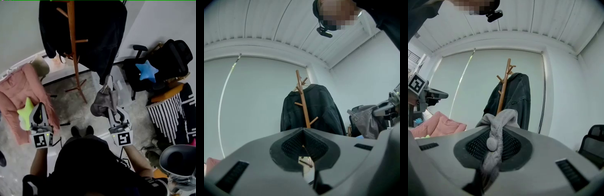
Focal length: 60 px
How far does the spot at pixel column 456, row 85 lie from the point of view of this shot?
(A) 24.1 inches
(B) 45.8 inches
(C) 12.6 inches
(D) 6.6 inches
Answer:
B
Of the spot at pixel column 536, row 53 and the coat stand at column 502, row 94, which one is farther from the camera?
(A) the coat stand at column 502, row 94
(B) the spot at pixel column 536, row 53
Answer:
B
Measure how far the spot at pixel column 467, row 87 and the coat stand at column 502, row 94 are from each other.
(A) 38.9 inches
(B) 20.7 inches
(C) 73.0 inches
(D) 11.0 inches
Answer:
A
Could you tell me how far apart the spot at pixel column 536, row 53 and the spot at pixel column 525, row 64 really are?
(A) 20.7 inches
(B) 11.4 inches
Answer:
A
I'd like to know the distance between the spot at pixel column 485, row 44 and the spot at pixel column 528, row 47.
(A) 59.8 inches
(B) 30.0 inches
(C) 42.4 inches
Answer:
C
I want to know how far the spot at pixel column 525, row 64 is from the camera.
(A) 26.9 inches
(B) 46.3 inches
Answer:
B
